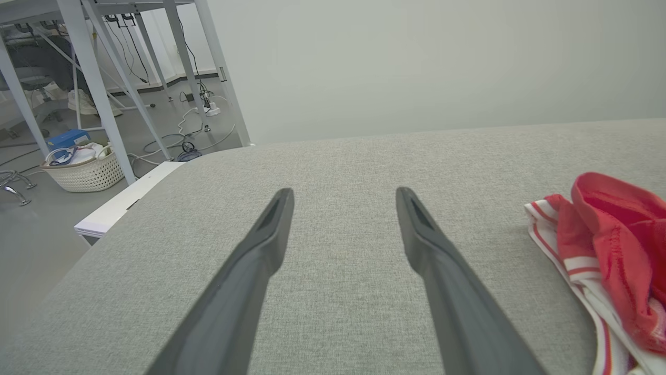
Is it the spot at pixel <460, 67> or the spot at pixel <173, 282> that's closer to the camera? The spot at pixel <173, 282>.
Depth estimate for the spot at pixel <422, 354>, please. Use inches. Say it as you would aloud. Seven inches.
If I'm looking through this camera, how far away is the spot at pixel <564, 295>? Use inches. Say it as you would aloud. Seven inches.
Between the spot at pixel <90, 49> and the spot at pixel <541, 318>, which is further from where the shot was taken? The spot at pixel <90, 49>.
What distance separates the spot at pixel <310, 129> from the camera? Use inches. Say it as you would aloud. Twenty-eight inches.
